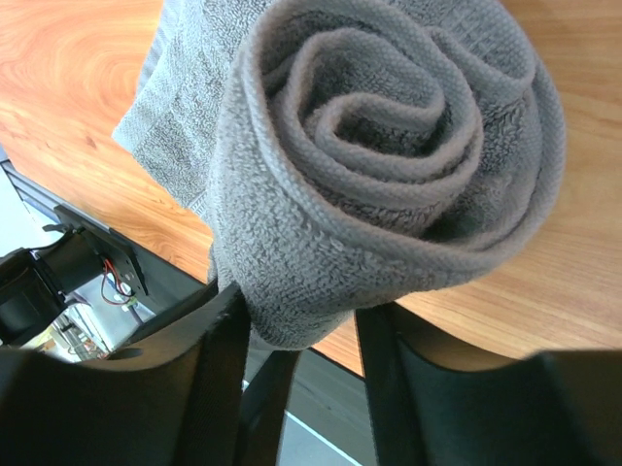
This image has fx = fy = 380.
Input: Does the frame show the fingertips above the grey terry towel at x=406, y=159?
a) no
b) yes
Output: a) no
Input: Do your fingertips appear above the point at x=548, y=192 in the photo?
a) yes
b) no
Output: b) no
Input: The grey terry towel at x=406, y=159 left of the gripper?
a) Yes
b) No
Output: b) No
